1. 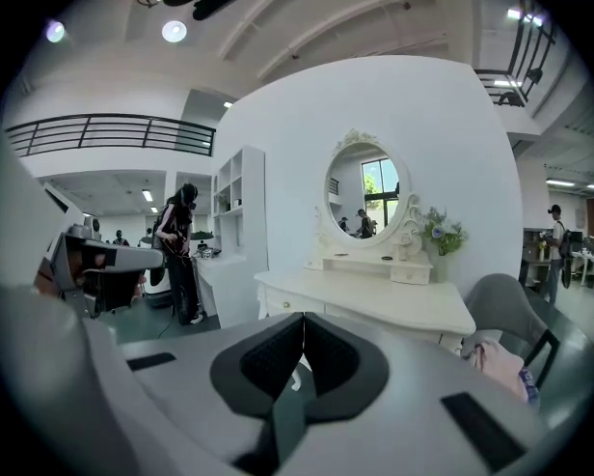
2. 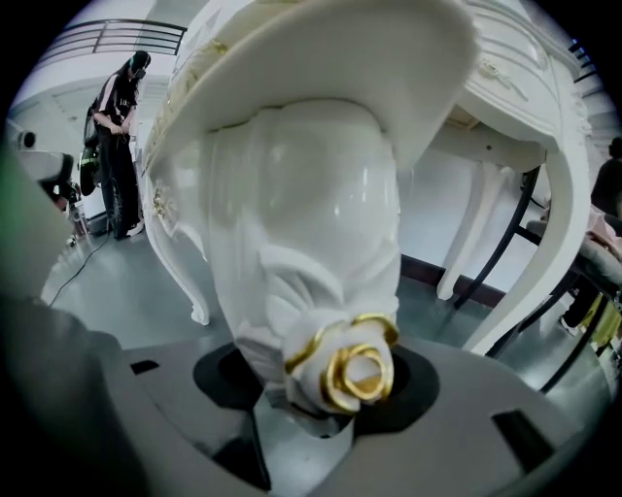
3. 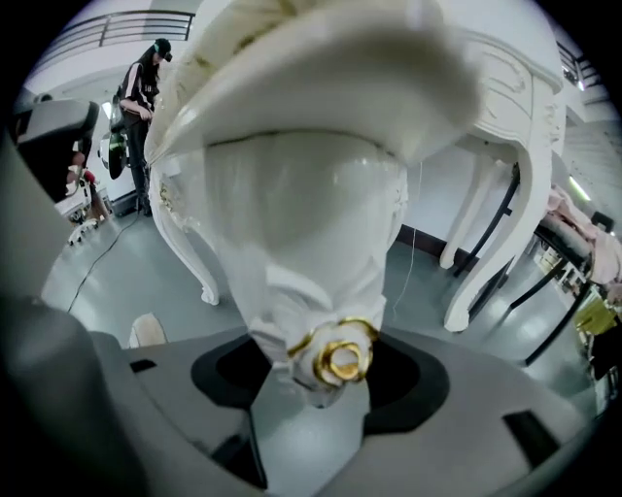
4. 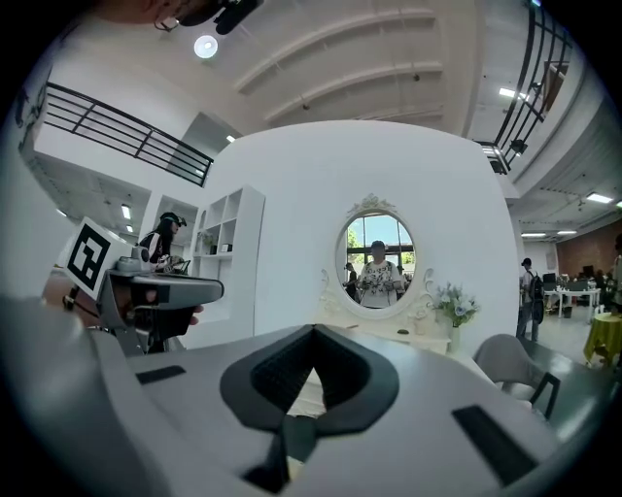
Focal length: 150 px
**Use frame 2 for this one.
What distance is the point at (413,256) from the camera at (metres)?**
about 0.574 m

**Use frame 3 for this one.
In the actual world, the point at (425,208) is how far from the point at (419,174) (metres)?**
about 0.165 m

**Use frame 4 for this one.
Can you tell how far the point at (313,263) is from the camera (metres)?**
about 0.949 m

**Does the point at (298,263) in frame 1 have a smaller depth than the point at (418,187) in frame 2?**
nope

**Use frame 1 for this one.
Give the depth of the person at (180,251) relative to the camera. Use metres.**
about 1.296 m

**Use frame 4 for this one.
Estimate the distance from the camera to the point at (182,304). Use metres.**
about 0.112 m

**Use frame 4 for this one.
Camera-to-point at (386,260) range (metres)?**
about 0.762 m

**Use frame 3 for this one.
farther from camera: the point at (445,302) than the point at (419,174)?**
nope

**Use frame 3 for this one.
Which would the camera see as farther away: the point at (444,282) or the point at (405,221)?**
the point at (405,221)

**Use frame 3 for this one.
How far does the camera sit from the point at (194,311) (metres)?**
about 0.380 m

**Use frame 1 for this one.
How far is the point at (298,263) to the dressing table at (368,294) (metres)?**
about 0.700 m

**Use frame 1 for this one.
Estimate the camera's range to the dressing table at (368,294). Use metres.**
about 0.498 m

